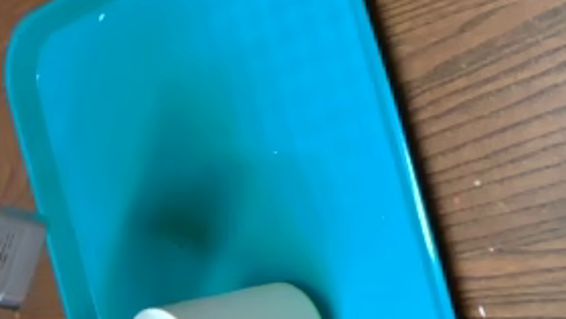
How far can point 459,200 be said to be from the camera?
331 millimetres

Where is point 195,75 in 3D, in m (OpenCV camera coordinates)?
(-0.052, -0.053, 0.426)

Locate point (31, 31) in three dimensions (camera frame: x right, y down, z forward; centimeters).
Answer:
(-17.4, -9.2, 50.5)

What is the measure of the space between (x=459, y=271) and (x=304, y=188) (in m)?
0.102

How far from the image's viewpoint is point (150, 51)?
447 millimetres

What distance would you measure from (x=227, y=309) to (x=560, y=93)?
0.197 metres

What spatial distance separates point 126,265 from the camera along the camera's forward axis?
48.8 cm

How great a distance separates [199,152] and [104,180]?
9.3cm

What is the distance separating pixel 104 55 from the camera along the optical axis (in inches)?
18.68

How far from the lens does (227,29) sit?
1.331 feet

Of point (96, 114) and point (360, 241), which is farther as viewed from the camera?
point (96, 114)

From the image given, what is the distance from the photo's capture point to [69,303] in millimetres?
511

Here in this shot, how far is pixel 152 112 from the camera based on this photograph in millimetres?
453

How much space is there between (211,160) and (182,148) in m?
0.024

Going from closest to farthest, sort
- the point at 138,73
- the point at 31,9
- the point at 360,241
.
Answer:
the point at 360,241, the point at 138,73, the point at 31,9

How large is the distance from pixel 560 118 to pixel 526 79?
25 millimetres

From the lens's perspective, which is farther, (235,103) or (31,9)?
(31,9)

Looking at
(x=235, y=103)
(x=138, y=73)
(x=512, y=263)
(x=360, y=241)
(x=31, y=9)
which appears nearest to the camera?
(x=512, y=263)

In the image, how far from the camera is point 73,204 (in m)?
0.513

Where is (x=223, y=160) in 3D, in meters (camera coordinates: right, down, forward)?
(-0.034, 0.000, 0.421)

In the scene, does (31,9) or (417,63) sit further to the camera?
(31,9)

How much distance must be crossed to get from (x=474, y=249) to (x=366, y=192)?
0.218ft

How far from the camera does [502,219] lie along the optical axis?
0.318 meters
